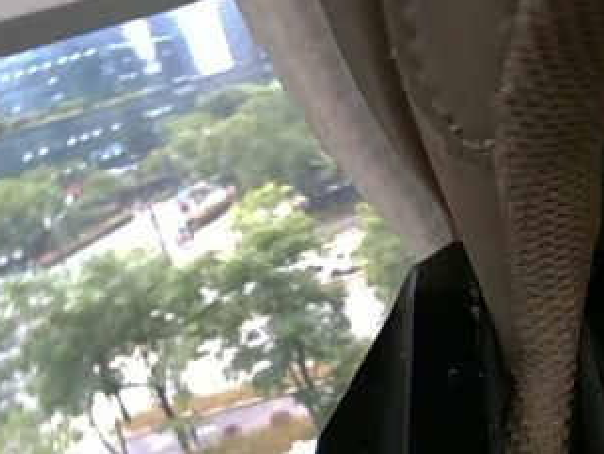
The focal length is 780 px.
In this picture, how far from the camera is the surface at column 505, row 351, in mm?
67mm

Which is at less depth: the surface at column 498, row 411 or the surface at column 323, row 119?
the surface at column 498, row 411

Looking at this photo, what's the depth of the surface at column 563, row 201, in mm?
59mm

Is the surface at column 284, row 60 more in the foreground than the surface at column 492, row 399? (Y/N)
N

Distance of the surface at column 404, row 403 from the lens, in mm?
64mm

